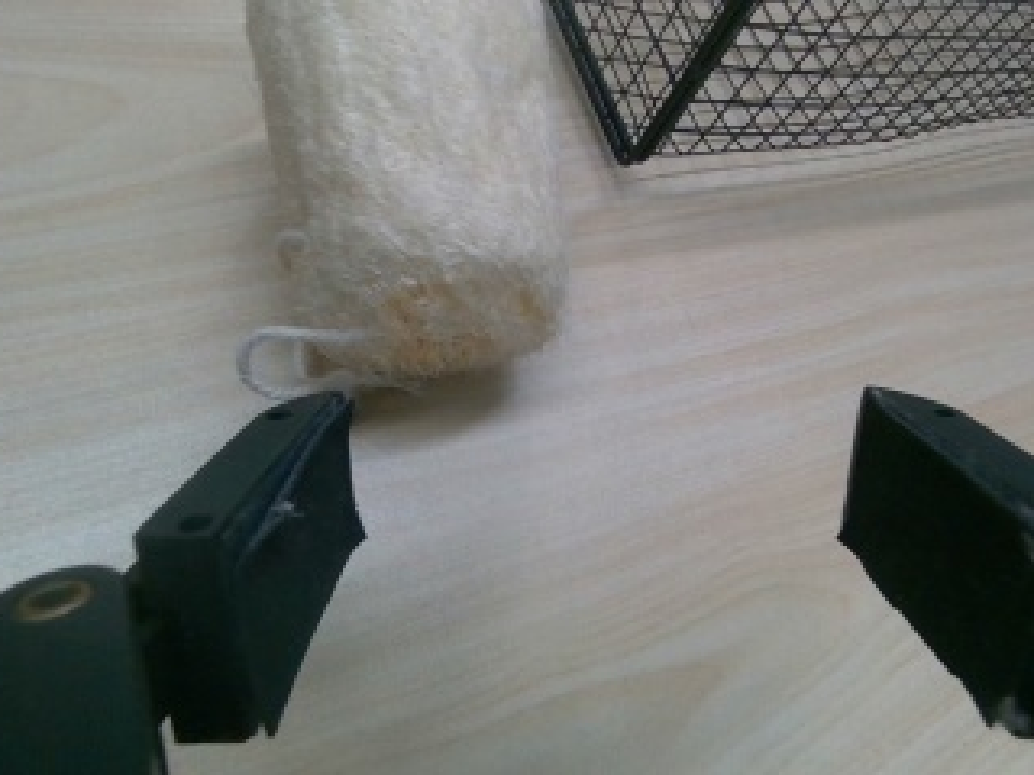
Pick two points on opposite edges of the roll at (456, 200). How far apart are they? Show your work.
Real size: about 5.5 cm
Edges: (279, 200), (563, 200)
Size in the image = 563 - 279 = 284 px
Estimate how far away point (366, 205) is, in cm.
12.1
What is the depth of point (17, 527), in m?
0.135
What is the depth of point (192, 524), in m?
0.067
